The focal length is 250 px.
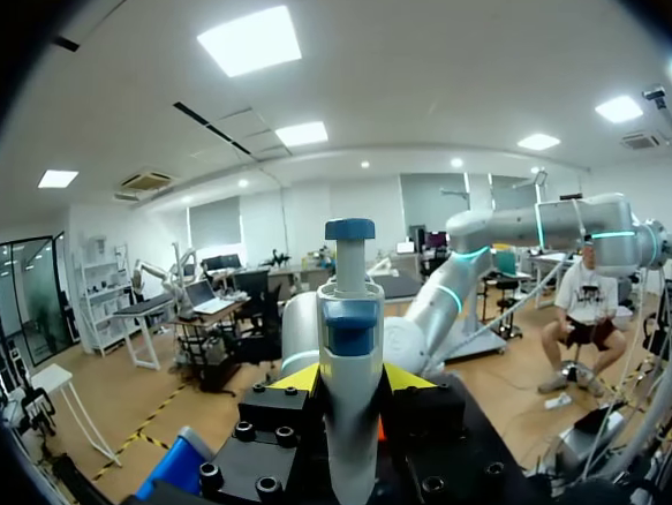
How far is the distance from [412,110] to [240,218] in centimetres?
440.1

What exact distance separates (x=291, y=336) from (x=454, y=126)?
3.47m

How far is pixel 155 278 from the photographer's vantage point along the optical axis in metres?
4.07

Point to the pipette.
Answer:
(349, 367)

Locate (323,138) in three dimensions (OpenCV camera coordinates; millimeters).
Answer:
(-184, -1531, 3047)

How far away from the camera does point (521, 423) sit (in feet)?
3.06

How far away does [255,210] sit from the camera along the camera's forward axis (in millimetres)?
5373

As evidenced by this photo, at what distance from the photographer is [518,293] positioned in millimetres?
3386

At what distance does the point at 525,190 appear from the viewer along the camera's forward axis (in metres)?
4.90

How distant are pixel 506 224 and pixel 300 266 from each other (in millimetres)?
4135

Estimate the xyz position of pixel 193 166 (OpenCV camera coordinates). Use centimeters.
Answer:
(-221.7, -137.1, 317.4)

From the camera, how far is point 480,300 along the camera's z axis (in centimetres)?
336.9

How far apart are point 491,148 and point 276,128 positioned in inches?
139.13

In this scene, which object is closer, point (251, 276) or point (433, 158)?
point (251, 276)

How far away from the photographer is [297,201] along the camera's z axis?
17.006 feet

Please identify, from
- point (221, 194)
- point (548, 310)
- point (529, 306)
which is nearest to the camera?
point (548, 310)

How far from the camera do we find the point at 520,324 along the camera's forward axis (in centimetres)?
234.1

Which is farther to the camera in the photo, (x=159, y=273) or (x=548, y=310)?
(x=548, y=310)
